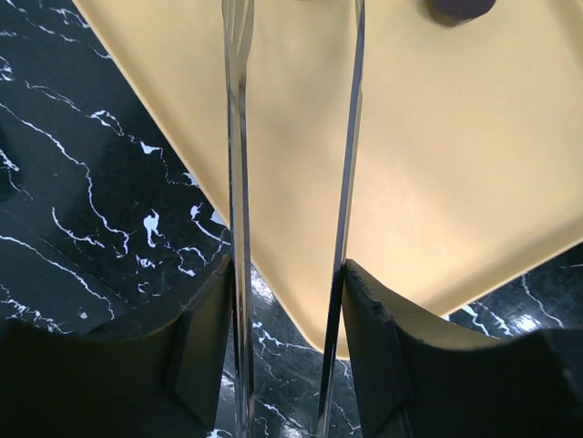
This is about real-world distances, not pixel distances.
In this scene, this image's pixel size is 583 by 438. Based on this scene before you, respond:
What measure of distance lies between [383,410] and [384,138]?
0.518ft

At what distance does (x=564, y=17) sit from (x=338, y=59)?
12.0 centimetres

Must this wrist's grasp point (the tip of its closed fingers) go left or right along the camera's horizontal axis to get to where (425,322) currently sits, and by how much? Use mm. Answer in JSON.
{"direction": "right", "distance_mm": 33}

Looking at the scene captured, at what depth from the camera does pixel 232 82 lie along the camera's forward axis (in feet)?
0.66

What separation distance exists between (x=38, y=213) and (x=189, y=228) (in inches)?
3.87

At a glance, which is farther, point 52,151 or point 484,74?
point 52,151

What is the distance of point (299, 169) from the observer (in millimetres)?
211

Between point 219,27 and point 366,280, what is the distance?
0.539 feet

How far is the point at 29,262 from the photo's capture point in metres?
0.23

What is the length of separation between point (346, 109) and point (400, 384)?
165 millimetres

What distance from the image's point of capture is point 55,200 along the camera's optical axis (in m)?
0.22

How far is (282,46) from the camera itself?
19.7 centimetres

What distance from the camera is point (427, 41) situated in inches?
7.64

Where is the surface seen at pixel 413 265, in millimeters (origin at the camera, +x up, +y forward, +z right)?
(-27, 221, 75)

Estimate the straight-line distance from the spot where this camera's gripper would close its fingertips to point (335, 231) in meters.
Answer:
0.07

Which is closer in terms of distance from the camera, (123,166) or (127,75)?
(127,75)

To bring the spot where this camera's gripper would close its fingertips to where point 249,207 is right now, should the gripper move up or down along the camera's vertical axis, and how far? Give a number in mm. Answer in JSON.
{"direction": "up", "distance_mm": 28}

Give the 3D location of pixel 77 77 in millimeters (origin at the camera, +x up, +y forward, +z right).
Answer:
(86, 208, -128)

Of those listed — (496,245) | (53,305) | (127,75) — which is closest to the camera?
(127,75)

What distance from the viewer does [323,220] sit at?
8.53 inches

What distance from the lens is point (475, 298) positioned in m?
0.21

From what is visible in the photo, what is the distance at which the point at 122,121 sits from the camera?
21.3cm

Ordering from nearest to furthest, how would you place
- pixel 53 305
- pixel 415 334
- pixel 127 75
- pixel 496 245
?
1. pixel 415 334
2. pixel 127 75
3. pixel 496 245
4. pixel 53 305

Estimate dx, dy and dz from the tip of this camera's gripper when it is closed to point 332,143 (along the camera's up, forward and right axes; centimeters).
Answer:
(6.5, 5.8, 2.5)

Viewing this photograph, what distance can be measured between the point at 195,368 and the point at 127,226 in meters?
0.16

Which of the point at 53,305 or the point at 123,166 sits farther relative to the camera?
the point at 53,305

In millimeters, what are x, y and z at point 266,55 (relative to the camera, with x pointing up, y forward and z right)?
(94, 199, -15)
